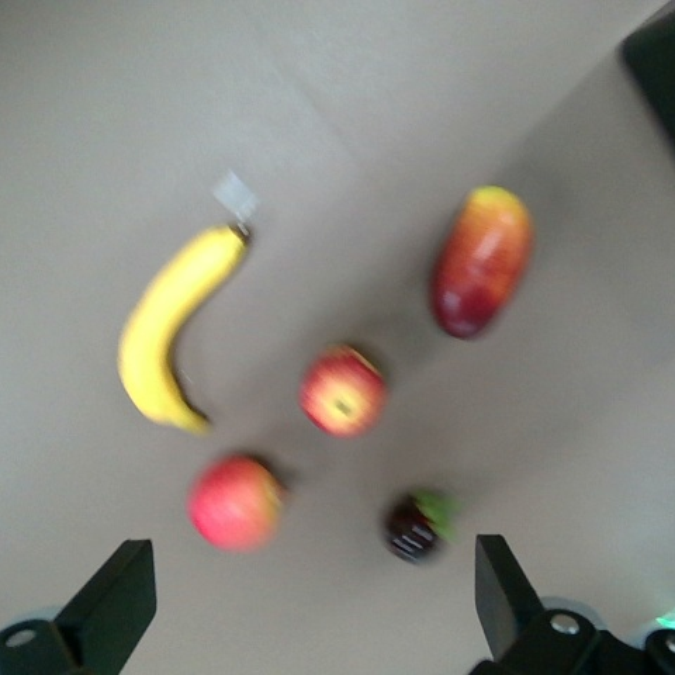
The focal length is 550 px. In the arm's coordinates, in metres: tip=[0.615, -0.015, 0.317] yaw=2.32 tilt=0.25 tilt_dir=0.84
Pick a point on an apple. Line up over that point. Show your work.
Apple: pixel (343, 390)
Going straight down, the gripper lands at: (330, 290)
Offset right in the image ≈ 0.009 m
Offset up in the image ≈ -0.065 m
Image right, in the arm's axes = (cos(yaw), sin(yaw)) = (cos(2.32), sin(2.32)) = (-0.681, 0.732)
Image up, in the arm's axes = (-sin(yaw), cos(yaw)) = (-0.732, -0.681)
Move = offset right * image right + offset up * image up = 0.009 * (-0.681, 0.732) + (-0.065) * (-0.732, -0.681) = (0.041, 0.051) m
Target = tip + move = (0.615, -0.015) + (0.041, 0.051) = (0.656, 0.036) m
Length of the move = sqrt(0.041^2 + 0.051^2) = 0.065 m
Lined up before moving (within 0.02 m)? 0.065 >= 0.02, so no
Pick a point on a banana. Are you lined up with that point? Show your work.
Banana: pixel (210, 259)
Going straight down, the gripper lands at: (330, 290)
Offset right in the image ≈ -0.092 m
Offset up in the image ≈ 0.035 m
Image right, in the arm's axes = (cos(yaw), sin(yaw)) = (cos(2.32), sin(2.32)) = (-0.681, 0.732)
Image up, in the arm's axes = (-sin(yaw), cos(yaw)) = (-0.732, -0.681)
Move = offset right * image right + offset up * image up = -0.092 * (-0.681, 0.732) + 0.035 * (-0.732, -0.681) = (0.037, -0.091) m
Target = tip + move = (0.615, -0.015) + (0.037, -0.091) = (0.652, -0.106) m
Length of the move = sqrt(0.037^2 + (-0.091)^2) = 0.098 m
Lined up (within 0.02 m)? 0.098 >= 0.02, so no
